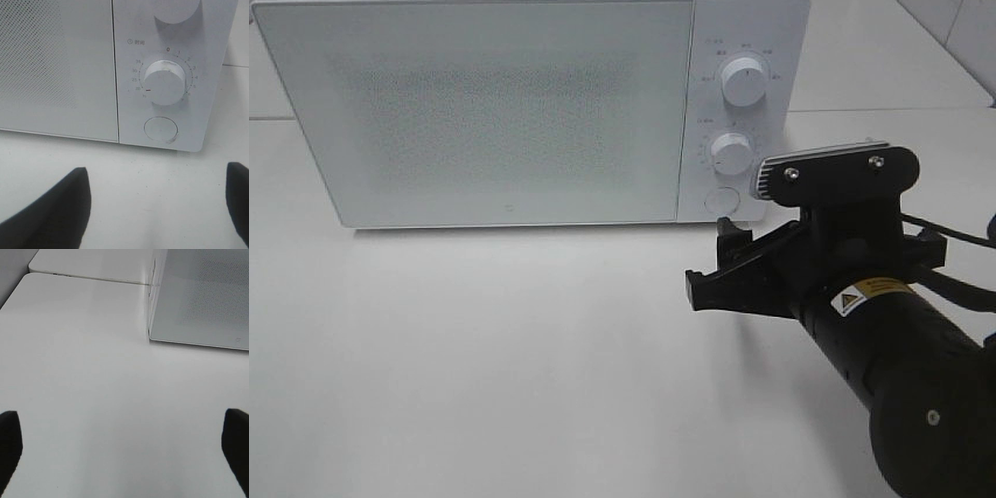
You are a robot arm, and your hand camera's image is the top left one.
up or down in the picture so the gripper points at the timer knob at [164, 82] up
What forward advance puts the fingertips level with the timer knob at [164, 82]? 0.112 metres
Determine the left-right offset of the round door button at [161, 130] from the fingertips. right 0.011 metres
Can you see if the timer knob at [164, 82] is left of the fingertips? no
